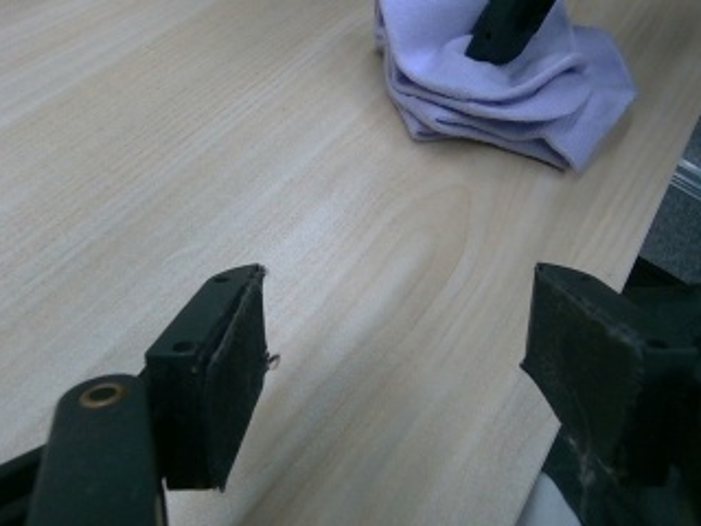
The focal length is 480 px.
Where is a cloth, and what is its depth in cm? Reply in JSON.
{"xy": [500, 84], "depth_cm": 16.5}
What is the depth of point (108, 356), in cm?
12.3
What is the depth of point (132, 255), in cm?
13.7
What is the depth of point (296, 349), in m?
0.132
